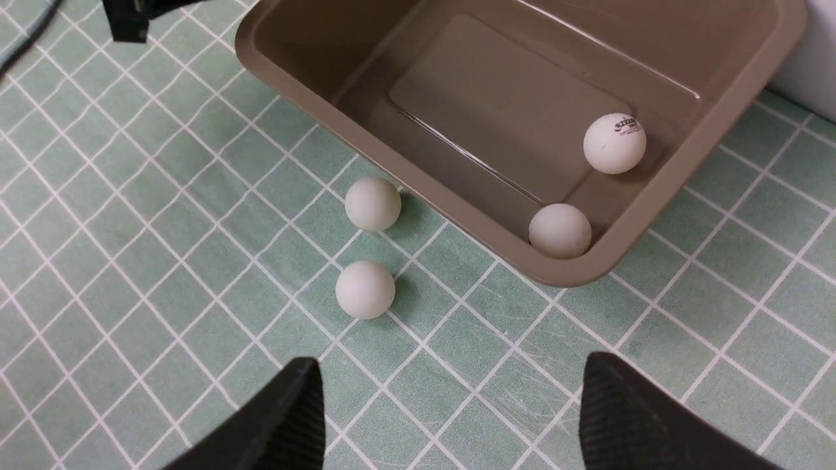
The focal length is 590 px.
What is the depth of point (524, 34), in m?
0.468
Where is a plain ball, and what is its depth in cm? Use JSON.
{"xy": [558, 227], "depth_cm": 37.1}
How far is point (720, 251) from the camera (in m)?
0.384
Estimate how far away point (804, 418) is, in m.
0.341
